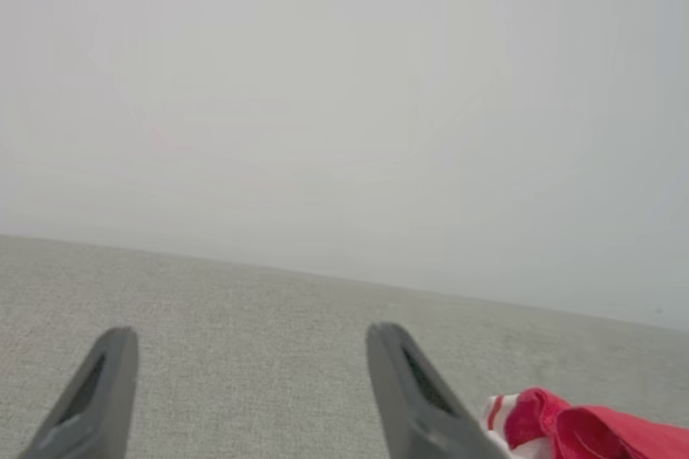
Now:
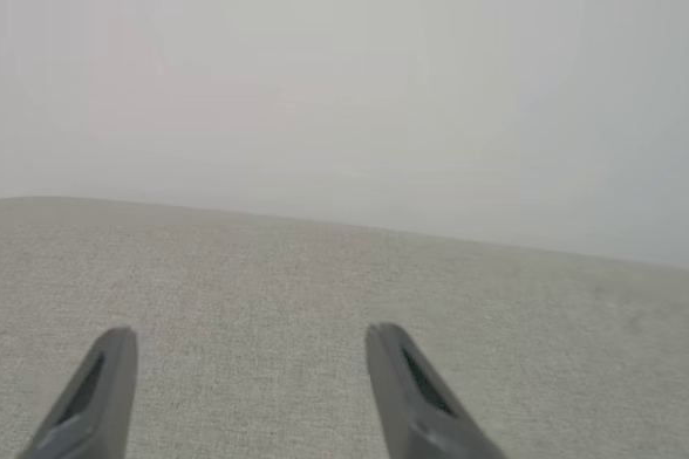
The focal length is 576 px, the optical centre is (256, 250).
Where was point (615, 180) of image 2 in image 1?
[530, 228]
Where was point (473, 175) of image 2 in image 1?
[399, 220]
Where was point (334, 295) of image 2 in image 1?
[255, 344]
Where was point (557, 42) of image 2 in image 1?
[474, 98]
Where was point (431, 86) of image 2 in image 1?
[358, 134]
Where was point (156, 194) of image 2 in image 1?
[85, 232]
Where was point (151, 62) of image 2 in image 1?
[83, 100]
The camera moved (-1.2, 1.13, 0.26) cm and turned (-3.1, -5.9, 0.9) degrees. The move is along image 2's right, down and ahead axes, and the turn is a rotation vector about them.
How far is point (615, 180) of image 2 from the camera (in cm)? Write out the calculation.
Same point in image 1: (530, 228)
Lens distortion: small
With the camera's turn undone = (530, 228) rotated by (3.1, 5.9, -0.9) degrees = (607, 189)
Disparity in y = 189 - 180 = 9 px, too small to triangulate
Depth by eye ≈ 67.9 cm
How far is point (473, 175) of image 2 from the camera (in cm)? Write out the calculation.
Same point in image 1: (399, 220)
Lens distortion: small
With the camera's turn undone = (399, 220) rotated by (3.1, 5.9, -0.9) degrees = (464, 184)
Disparity in x = 464 - 473 = -9 px, too small to triangulate
Depth by eye ≈ 68.6 cm
